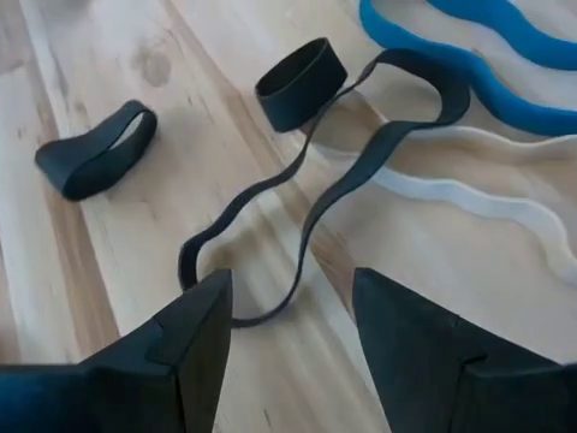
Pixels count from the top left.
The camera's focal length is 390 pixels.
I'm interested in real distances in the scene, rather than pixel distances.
The point at (278, 290) and the point at (183, 148) sit about 8.9 cm from each other.
The camera's distance to the point at (278, 290) comes out to 15.9 cm.
Of the point at (215, 360) and the point at (18, 57), the camera is farther from the point at (18, 57).
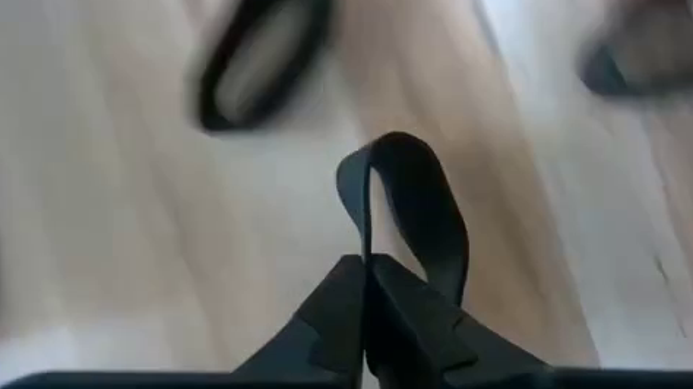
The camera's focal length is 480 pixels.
The point at (667, 208) and the point at (231, 331) sit about 13.1 cm from each other.
The camera's distance to the point at (231, 331) comes out to 15.7 cm.
Of the point at (125, 126) and the point at (636, 160), the camera is farther from the point at (125, 126).
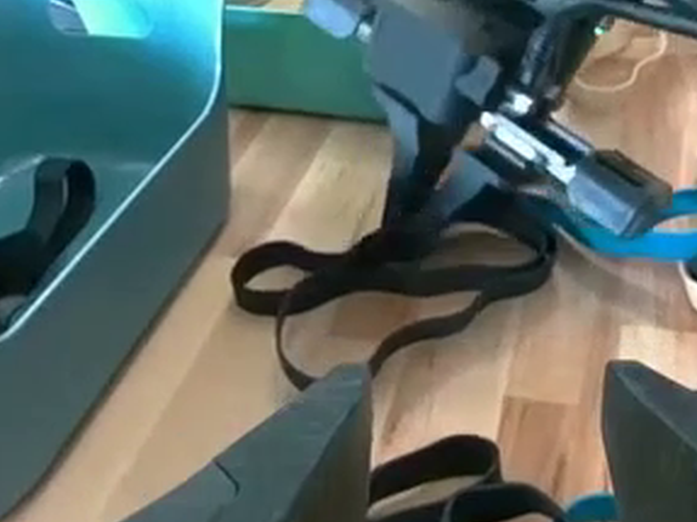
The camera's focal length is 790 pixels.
The point at (693, 450) and the point at (625, 423) sit about 1.9 cm from each other.
The camera's distance to the point at (625, 120) comes out to 46.1 cm.
Of the point at (535, 304) and the point at (625, 423), the camera is farther from the point at (535, 304).
